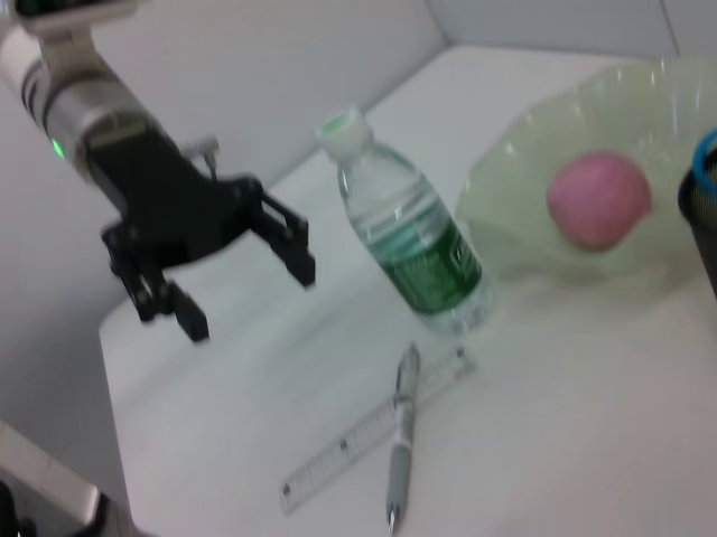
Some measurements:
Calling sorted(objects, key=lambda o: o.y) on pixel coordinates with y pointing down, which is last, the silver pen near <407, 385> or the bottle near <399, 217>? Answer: the silver pen
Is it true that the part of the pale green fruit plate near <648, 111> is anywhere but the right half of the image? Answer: no
